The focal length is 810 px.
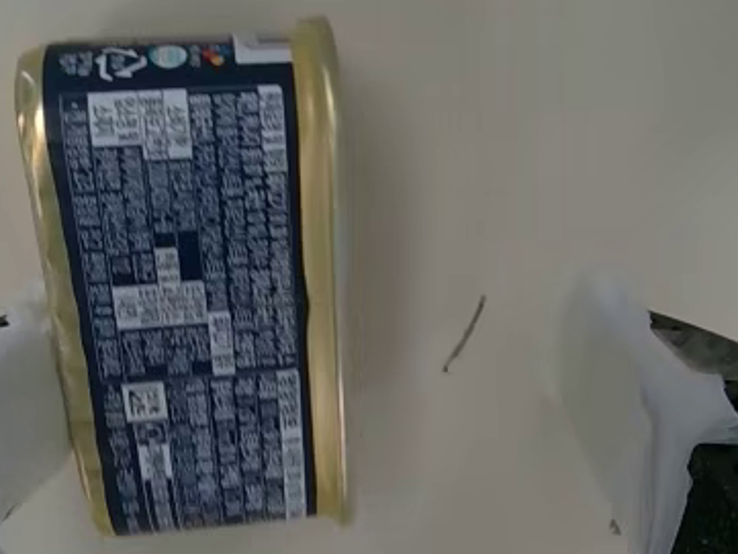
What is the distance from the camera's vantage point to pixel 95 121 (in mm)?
124

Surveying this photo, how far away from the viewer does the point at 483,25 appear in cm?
18.9

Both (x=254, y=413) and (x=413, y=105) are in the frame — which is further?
(x=413, y=105)

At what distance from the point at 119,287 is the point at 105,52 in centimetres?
3.7

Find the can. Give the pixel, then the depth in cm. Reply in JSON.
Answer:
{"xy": [185, 287], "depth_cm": 13.4}

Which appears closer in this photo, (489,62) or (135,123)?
(135,123)

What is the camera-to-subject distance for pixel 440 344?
209mm

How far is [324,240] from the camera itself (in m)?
0.14

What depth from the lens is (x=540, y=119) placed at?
19.9 centimetres

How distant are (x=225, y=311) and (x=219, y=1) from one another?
74 mm

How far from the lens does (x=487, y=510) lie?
22.9cm

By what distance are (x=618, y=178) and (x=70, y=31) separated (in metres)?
0.13

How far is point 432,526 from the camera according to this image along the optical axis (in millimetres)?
226

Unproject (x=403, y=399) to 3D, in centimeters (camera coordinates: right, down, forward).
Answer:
(0.9, 3.3, 21.1)

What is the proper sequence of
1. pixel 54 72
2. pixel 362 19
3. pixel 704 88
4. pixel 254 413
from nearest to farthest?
1. pixel 54 72
2. pixel 254 413
3. pixel 362 19
4. pixel 704 88

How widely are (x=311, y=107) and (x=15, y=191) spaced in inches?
3.15

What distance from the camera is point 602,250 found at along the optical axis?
21.3 centimetres

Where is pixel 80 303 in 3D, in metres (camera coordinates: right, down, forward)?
(-0.047, 0.004, 0.132)
